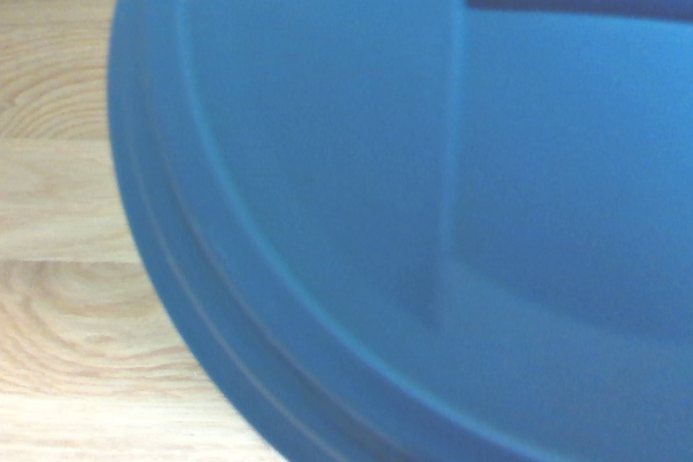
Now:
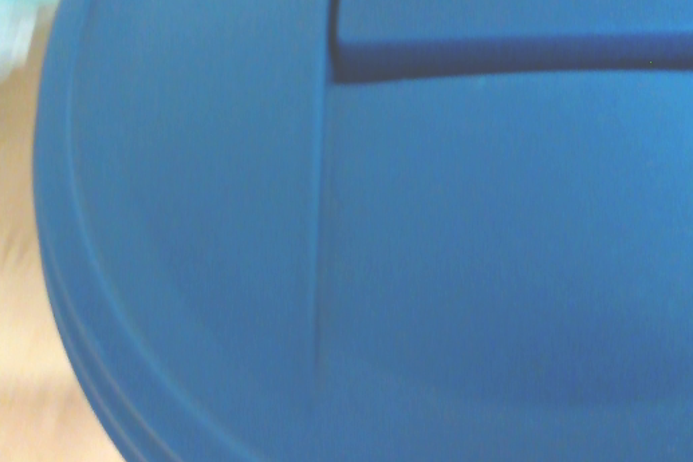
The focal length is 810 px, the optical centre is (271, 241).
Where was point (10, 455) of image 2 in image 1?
out of view
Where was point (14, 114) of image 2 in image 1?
out of view
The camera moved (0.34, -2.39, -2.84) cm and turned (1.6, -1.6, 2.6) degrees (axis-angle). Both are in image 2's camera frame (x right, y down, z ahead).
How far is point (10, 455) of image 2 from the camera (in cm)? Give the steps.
Same point in image 1: out of view, so can't triangulate
Depth ≈ 32.2 cm
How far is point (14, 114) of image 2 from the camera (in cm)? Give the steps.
Same point in image 1: out of view, so can't triangulate
Depth ≈ 36.8 cm
